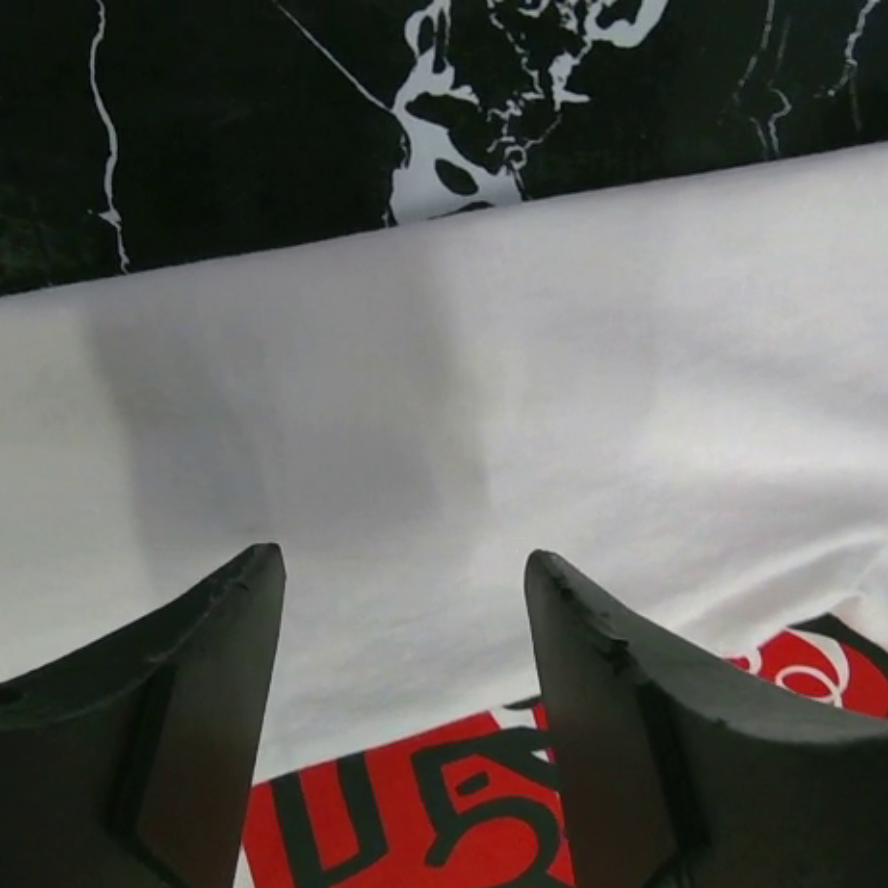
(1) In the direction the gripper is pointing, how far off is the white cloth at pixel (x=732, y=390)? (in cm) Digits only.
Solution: 4.8
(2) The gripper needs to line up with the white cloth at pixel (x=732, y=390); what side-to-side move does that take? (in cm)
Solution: 7.7 to the right
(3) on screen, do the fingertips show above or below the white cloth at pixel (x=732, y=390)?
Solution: below
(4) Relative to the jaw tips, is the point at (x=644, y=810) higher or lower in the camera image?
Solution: lower
